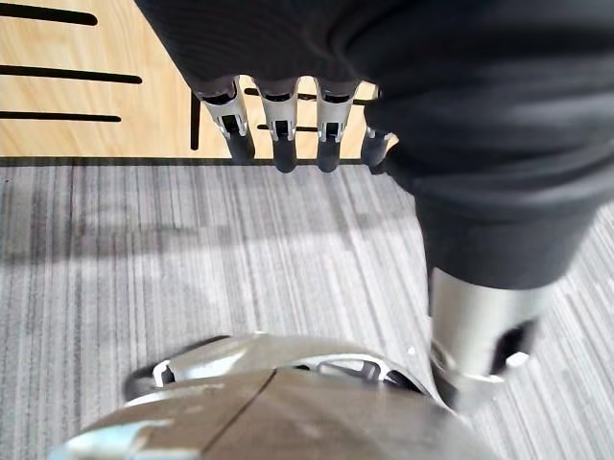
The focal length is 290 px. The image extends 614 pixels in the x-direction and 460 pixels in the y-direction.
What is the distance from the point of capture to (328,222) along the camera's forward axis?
2.587 ft

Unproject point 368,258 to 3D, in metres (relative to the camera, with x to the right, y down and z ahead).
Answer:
(0.146, 0.053, 0.786)

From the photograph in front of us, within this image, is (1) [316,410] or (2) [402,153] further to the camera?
(1) [316,410]

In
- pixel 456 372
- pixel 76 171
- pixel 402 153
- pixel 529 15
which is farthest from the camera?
pixel 76 171

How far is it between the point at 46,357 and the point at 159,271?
8.85 inches

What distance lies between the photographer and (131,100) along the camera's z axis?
0.475m

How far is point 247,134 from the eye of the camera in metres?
0.141

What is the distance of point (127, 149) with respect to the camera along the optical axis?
0.581 meters

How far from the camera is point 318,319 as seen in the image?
0.677 m

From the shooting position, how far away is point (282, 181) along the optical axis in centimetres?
78.9

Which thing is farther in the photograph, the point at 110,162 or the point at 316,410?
the point at 110,162

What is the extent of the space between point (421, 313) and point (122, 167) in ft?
2.669

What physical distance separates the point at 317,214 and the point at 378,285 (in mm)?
250

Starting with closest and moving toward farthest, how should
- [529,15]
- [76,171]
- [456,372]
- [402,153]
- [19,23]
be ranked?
[529,15] → [402,153] → [456,372] → [19,23] → [76,171]

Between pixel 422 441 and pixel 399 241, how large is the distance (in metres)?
0.710

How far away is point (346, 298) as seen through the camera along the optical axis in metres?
0.720

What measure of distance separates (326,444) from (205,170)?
0.693 meters

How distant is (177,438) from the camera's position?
0.167 m

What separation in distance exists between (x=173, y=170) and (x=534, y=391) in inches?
41.97

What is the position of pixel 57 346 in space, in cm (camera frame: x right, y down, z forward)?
(-45.6, 19.1, 51.1)

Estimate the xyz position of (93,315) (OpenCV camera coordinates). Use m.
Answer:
(-0.417, 0.145, 0.546)

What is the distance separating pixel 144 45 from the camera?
0.395m

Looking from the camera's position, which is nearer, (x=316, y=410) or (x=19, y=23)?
(x=316, y=410)
